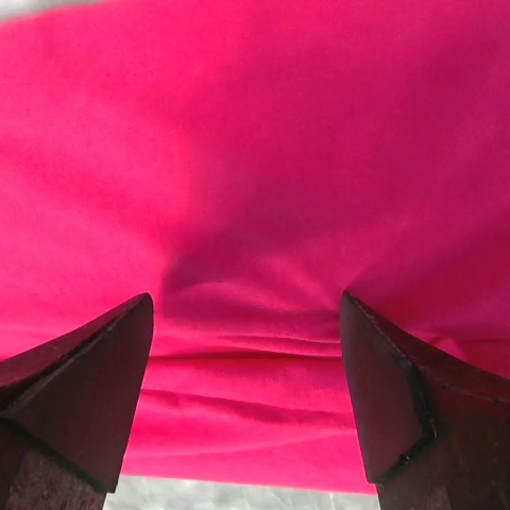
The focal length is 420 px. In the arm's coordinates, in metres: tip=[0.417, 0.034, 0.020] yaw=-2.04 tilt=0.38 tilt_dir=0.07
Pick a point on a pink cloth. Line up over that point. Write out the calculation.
Pink cloth: pixel (240, 159)
Where the gripper would land: (244, 304)
Offset right in the picture ≈ -0.001 m
Offset up in the picture ≈ 0.052 m
Picture right, in the arm's axes = (cos(yaw), sin(yaw)) = (cos(-2.04), sin(-2.04)) = (-0.452, -0.892)
Picture up, in the arm's axes = (-sin(yaw), cos(yaw)) = (0.892, -0.452)
Move = offset right * picture right + offset up * picture up = -0.001 * (-0.452, -0.892) + 0.052 * (0.892, -0.452) = (0.047, -0.023) m
New position = tip + move = (0.417, 0.034) + (0.047, -0.023) = (0.464, 0.011) m
Distance to move = sqrt(0.047^2 + (-0.023)^2) = 0.052 m
Already lined up (within 0.02 m)? 0.052 >= 0.02, so no
